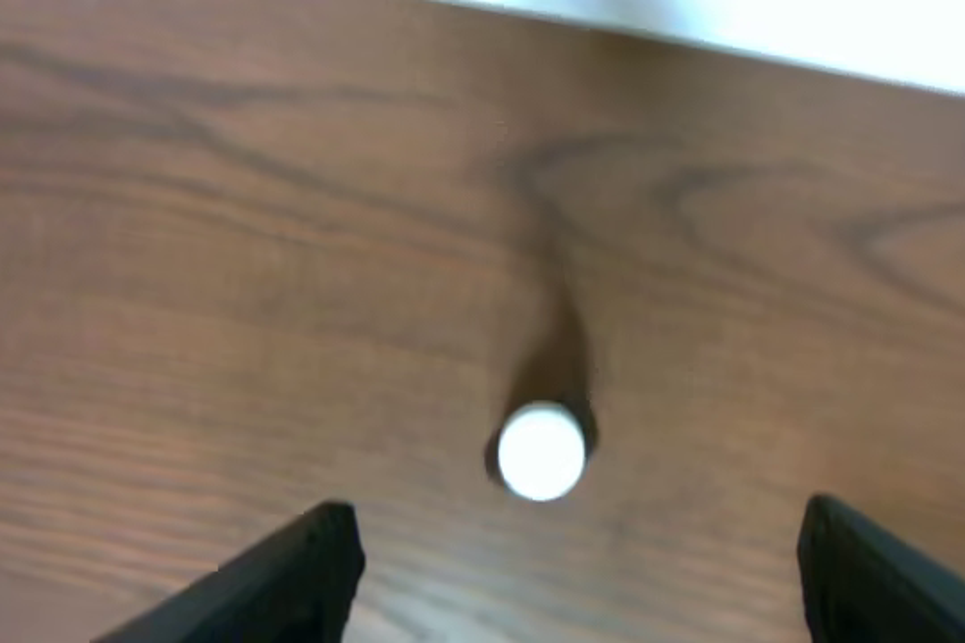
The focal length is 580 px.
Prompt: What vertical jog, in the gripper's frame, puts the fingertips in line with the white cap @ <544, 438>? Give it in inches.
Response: down 2.0 in

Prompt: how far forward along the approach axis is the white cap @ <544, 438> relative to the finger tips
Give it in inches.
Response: 3.6 in

